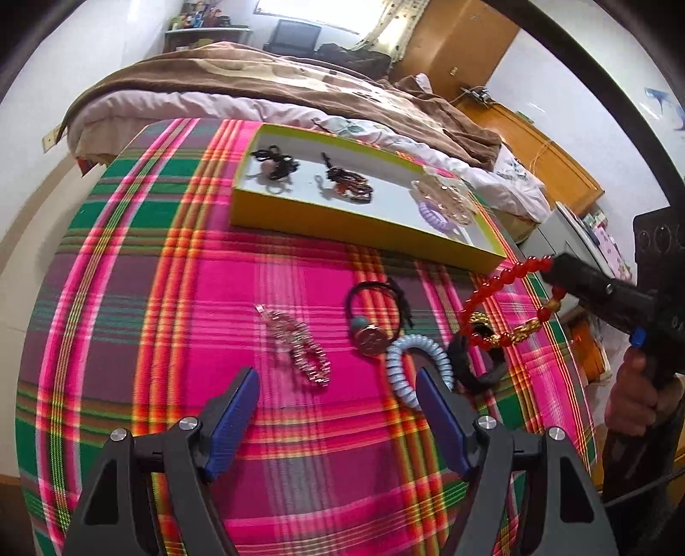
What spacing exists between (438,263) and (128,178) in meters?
0.322

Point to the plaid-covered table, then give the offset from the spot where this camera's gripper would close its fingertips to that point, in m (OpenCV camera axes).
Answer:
[129,342], offset (-0.118, -0.010, -0.019)

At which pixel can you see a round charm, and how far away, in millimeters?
[372,341], 158 millimeters

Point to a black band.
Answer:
(480,364)

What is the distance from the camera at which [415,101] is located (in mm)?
1332

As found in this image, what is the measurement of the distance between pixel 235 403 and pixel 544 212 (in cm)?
136.7

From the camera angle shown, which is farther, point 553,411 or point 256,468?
point 553,411

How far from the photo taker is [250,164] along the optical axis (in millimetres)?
227

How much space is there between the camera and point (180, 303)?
0.452 ft

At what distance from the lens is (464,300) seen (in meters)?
0.232

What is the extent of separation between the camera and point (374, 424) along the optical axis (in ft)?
0.456

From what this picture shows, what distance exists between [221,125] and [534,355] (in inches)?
19.15

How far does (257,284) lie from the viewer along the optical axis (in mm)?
165

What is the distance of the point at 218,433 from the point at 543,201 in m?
1.438

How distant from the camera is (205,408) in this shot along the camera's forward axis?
8.1 centimetres

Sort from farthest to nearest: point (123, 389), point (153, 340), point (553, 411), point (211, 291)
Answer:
point (553, 411), point (211, 291), point (153, 340), point (123, 389)

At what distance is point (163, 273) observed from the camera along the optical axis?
0.143m

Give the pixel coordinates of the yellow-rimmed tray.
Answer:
[274, 216]

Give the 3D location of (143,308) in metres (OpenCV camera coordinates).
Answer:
(-0.118, 0.005, 0.126)

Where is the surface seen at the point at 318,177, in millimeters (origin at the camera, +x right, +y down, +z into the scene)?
(-23, -129, 257)

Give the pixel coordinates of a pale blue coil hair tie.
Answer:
(413, 368)

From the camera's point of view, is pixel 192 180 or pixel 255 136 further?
pixel 255 136

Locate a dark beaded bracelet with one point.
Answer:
(349, 184)
